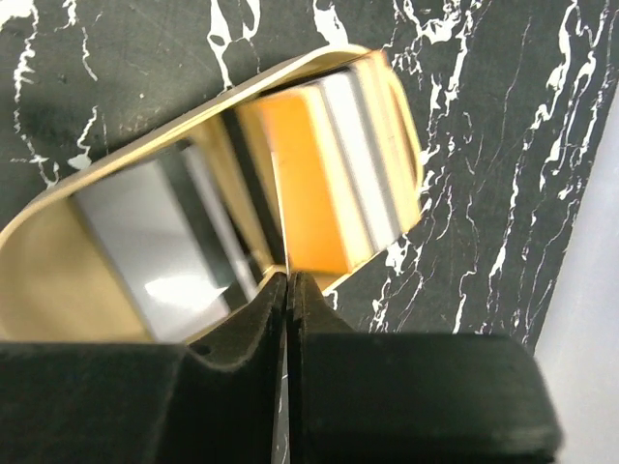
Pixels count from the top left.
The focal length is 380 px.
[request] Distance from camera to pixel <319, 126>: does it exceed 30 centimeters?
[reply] No
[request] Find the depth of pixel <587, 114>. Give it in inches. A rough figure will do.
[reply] Looks like 14 inches.
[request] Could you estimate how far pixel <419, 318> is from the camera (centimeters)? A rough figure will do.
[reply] Close to 30 centimeters.
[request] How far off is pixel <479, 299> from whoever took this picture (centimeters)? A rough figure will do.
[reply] Looks like 33 centimeters.
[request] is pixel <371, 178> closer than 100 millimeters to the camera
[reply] No
